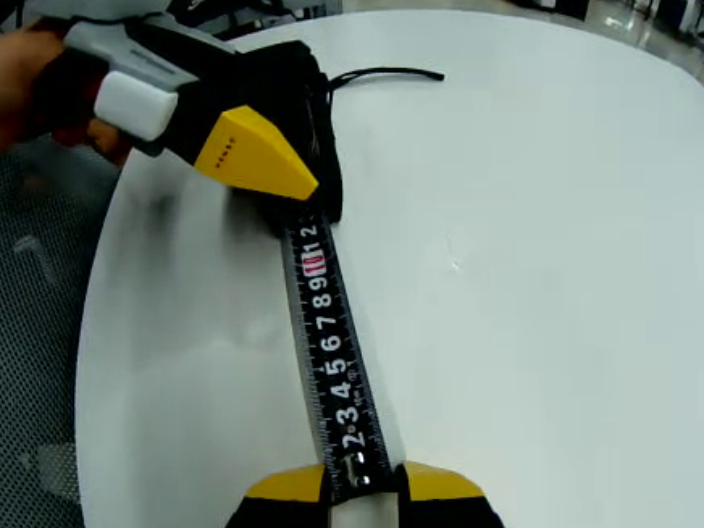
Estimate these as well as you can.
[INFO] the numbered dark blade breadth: 0.02m
